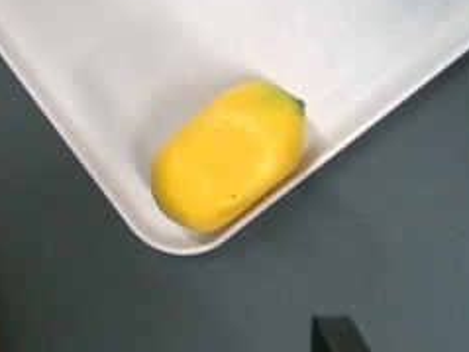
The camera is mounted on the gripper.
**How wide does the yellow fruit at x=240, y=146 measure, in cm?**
approx. 4.6cm

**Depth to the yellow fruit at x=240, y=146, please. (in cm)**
approx. 34.0cm

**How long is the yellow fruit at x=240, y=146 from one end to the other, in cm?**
approx. 8.1cm

